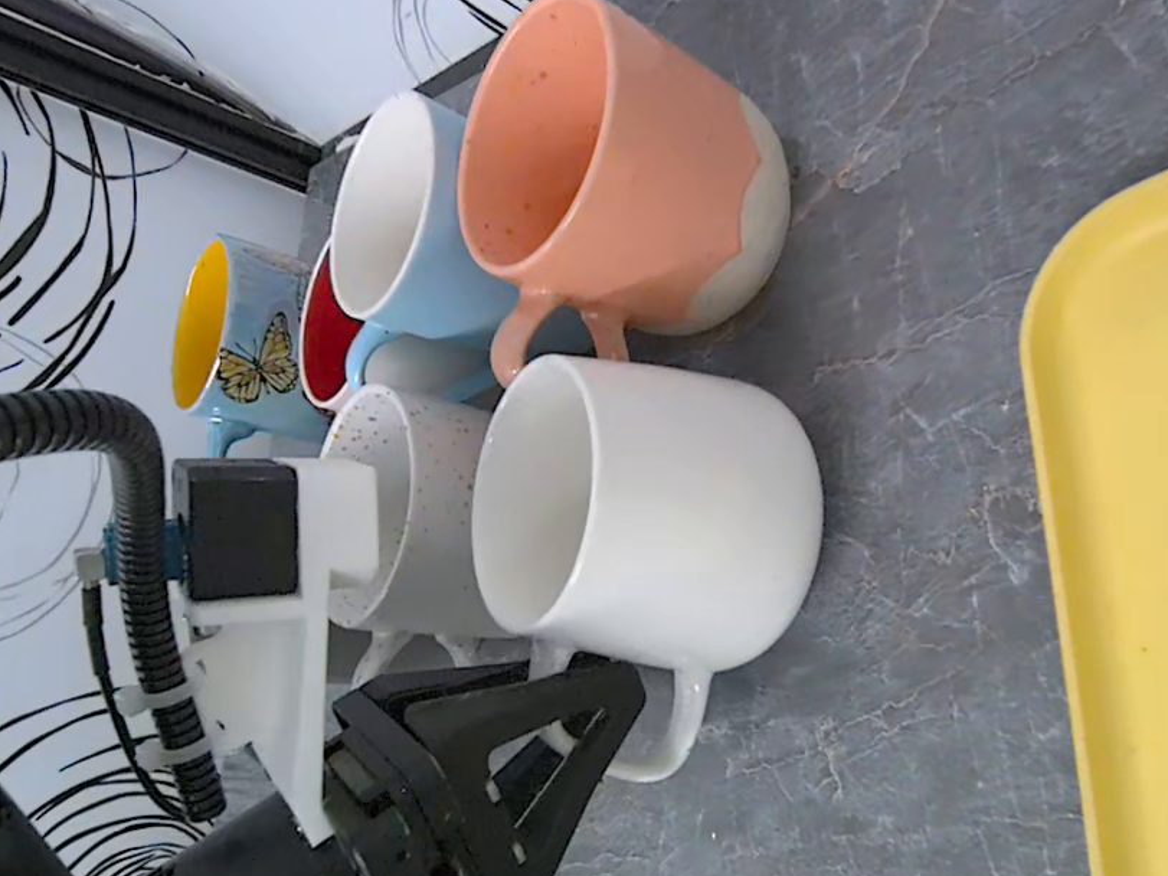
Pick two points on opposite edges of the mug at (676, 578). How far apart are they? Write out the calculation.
Physical size ≈ 11.0 cm
Edges: (470, 537), (800, 603)
Size in the image = √((800 − 470)² + (603 − 537)²) = 337 px
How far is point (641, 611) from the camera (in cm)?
29.1
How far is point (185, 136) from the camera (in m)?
0.716
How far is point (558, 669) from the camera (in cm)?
30.4
